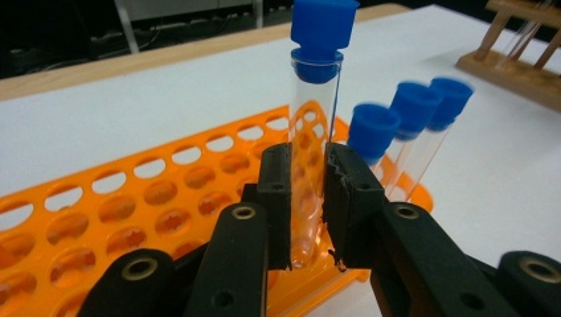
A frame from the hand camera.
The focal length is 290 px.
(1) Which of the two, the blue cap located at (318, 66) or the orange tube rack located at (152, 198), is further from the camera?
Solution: the orange tube rack
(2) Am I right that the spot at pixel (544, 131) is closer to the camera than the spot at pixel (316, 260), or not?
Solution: nope
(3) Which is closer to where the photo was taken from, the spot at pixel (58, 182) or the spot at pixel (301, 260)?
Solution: the spot at pixel (301, 260)
